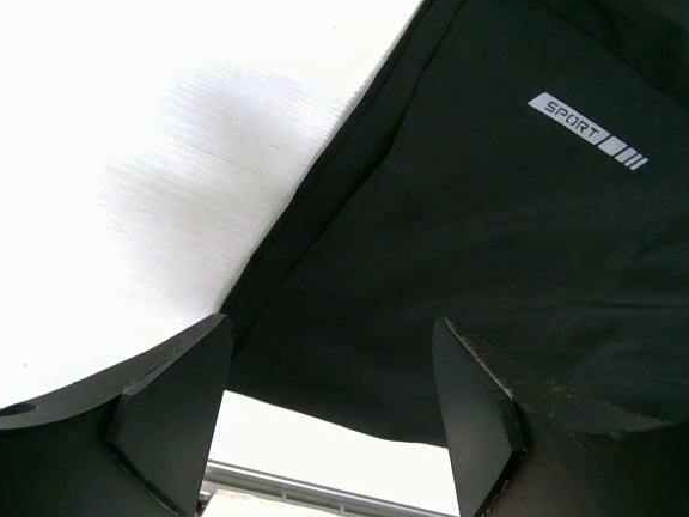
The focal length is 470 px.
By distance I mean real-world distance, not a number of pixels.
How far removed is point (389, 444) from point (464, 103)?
24.3 centimetres

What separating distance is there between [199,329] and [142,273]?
143 mm

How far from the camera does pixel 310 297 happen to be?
26.3cm

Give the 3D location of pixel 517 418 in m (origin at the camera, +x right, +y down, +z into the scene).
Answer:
(0.028, 0.026, 0.075)

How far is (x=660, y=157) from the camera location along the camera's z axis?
230mm

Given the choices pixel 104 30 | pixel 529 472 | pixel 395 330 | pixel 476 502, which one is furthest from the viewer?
pixel 395 330

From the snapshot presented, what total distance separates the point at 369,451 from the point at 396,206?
200mm

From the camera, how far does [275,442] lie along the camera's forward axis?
0.332m

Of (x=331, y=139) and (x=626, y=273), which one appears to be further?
(x=626, y=273)

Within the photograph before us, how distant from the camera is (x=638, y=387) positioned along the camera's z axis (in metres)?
0.319

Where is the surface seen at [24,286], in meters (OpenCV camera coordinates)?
(-0.174, 0.015, 0.253)

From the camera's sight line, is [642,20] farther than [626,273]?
No

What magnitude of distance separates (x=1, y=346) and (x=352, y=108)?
246 mm

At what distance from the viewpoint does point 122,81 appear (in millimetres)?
202

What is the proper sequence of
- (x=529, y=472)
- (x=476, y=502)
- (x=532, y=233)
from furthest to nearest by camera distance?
(x=532, y=233) → (x=476, y=502) → (x=529, y=472)

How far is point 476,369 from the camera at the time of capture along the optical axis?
0.097 m

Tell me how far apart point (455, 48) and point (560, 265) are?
13.3 centimetres

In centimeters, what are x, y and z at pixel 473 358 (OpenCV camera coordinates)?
(2.9, 2.2, 10.3)

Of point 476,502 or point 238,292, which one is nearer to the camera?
point 476,502

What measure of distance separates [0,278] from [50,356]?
57mm

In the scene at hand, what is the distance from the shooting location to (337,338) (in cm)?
27.8

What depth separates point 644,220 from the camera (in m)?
0.250

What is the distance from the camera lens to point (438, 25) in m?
0.197
